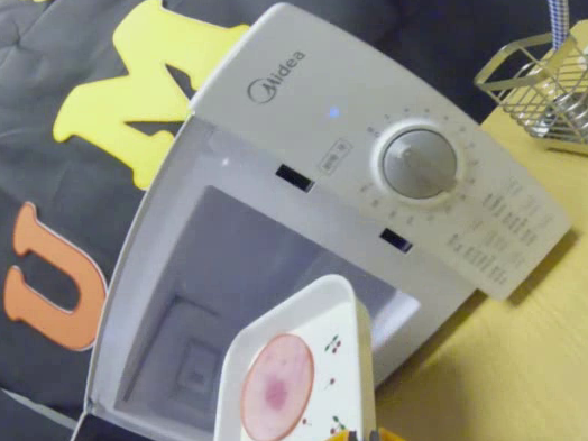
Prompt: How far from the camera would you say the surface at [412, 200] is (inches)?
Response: 7.4 in

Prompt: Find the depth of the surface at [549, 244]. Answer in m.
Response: 0.198 m

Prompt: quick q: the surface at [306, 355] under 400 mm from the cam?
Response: yes

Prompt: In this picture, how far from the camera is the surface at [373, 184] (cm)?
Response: 18.7 cm

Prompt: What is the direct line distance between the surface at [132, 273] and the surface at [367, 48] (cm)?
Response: 21.2 cm

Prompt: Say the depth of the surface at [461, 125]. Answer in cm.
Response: 17.4 cm

